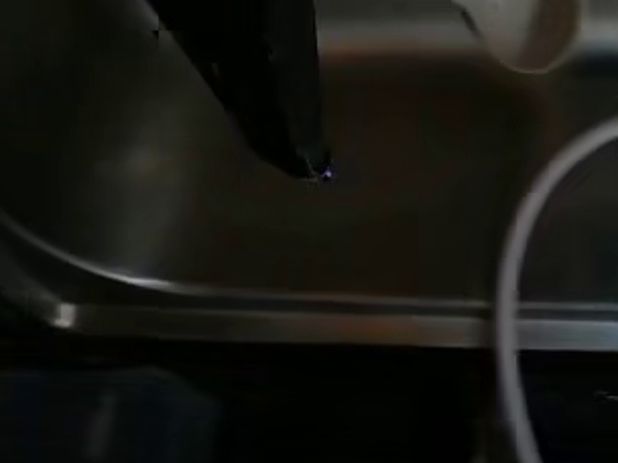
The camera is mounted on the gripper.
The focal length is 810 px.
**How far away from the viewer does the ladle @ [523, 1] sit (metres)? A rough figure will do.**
Close to 0.48 m.

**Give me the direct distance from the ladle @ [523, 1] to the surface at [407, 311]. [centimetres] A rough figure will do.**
approx 20 cm

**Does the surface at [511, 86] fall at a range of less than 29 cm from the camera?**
No.

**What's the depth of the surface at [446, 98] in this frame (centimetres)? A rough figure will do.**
Approximately 51 cm.

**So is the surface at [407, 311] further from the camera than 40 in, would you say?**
No.

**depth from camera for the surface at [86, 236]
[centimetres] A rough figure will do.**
Roughly 46 cm.

